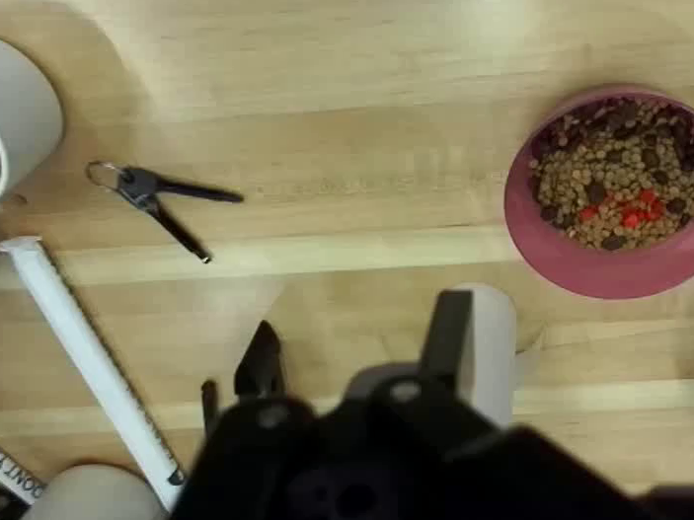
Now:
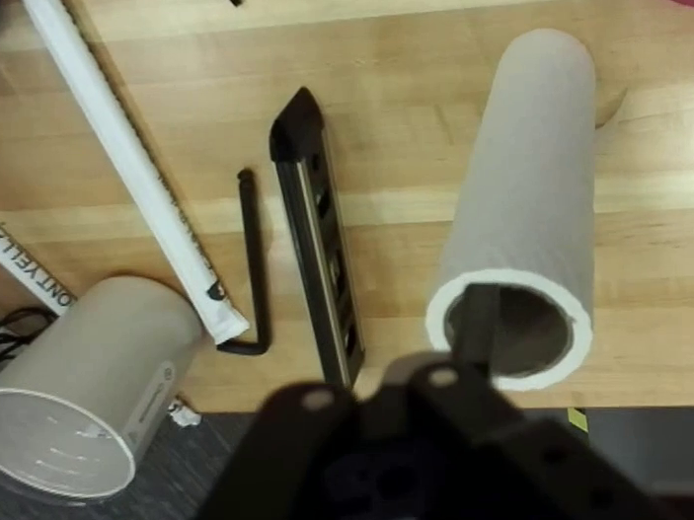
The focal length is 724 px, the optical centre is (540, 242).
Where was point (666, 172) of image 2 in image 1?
[578, 384]
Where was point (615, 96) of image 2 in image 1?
[534, 330]
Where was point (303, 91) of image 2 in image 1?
[263, 323]
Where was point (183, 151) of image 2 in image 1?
[150, 366]
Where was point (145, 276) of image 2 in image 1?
[109, 464]
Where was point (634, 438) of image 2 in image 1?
hidden
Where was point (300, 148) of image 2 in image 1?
[261, 383]
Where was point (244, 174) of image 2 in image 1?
[207, 385]
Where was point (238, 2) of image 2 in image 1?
[207, 259]
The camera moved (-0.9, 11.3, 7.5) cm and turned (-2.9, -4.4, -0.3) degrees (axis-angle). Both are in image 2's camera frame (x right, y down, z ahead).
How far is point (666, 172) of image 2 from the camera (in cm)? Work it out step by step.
In image 1: (578, 384)
Lens distortion: small
With the camera's turn undone = (578, 384) rotated by (2.9, 4.4, 0.3) degrees = (633, 347)
Shift in y = 347 - 172 = 175 px
Pixels from centre = 347 - 242 = 105 px
Depth = (focal length * move down - pixels from centre * move ahead) / shift = (724 * 11.3 - 105 * 7.5) / 175 = (8181.2 - 787.5) / 175 = 7393.7 / 175 = 42.2 cm
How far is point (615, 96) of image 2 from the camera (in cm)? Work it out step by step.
In image 1: (534, 330)
Lens distortion: small
With the camera's turn undone = (534, 330) rotated by (2.9, 4.4, 0.3) degrees = (589, 293)
Shift in y = 293 - 96 = 197 px
Pixels from centre = 293 - 242 = 51 px
Depth = (focal length * move down - pixels from centre * move ahead) / shift = (724 * 11.3 - 51 * 7.5) / 197 = (8181.2 - 382.5) / 197 = 7798.7 / 197 = 39.6 cm
